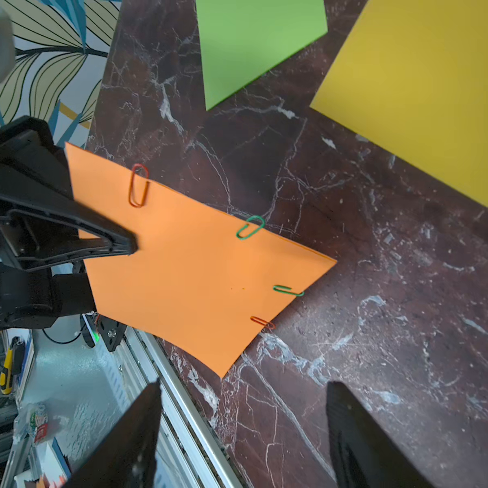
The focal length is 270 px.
| the orange sheet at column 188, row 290 sideways correction | Left by 4.2 cm |
| TCP to the lime green document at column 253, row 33 along tool axis | 27.6 cm |
| end effector to the orange sheet axial | 10.5 cm |
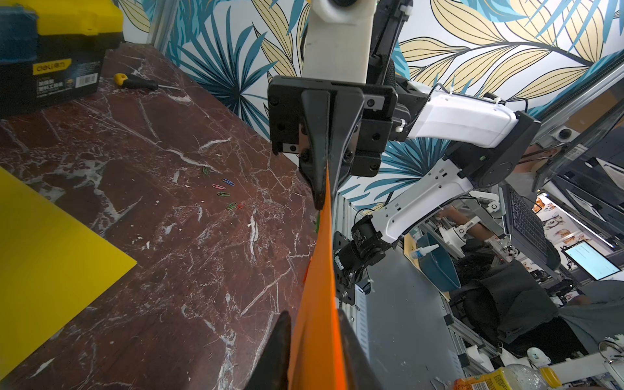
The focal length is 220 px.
| the yellow sheet at column 61, row 264 sideways correction | Left by 28.7 cm |
| TCP to the yellow sheet at column 61, row 264 along tool axis | 12.7 cm |
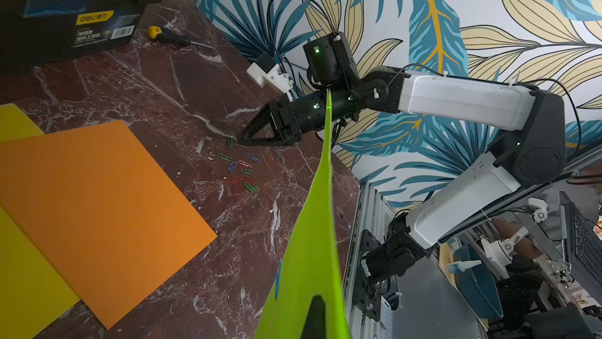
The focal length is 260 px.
| the orange document at column 80, row 185 sideways correction | Left by 28.1 cm |
| TCP to the orange document at column 80, row 185 along tool axis | 18.8 cm |
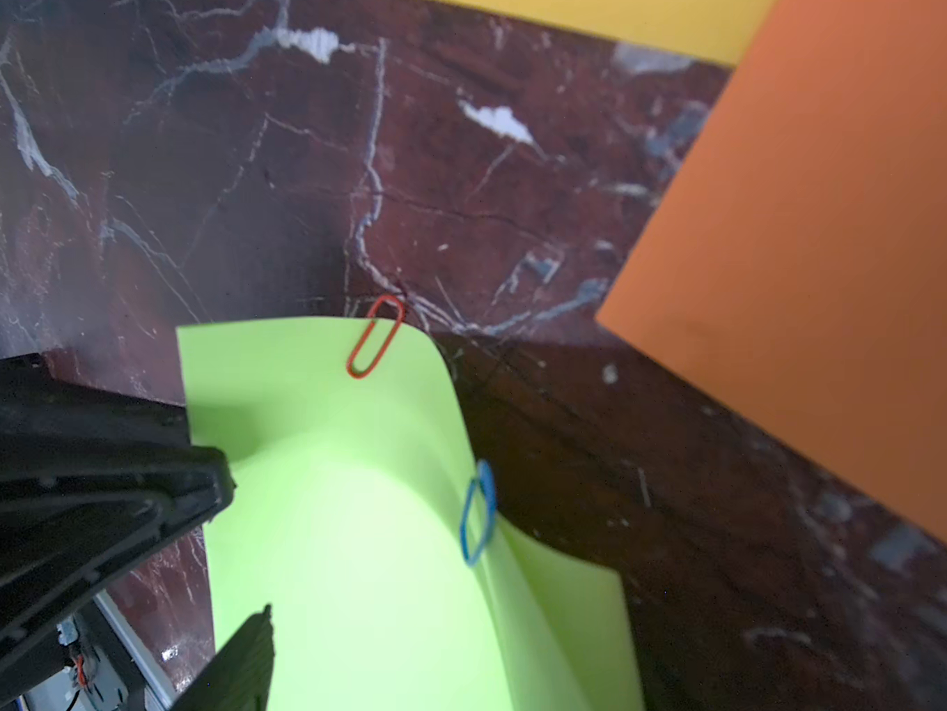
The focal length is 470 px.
| the orange document at column 865, row 278 sideways correction | Right by 5.6 cm |
| TCP to the blue clip at column 484, row 478 along tool axis | 1.9 cm |
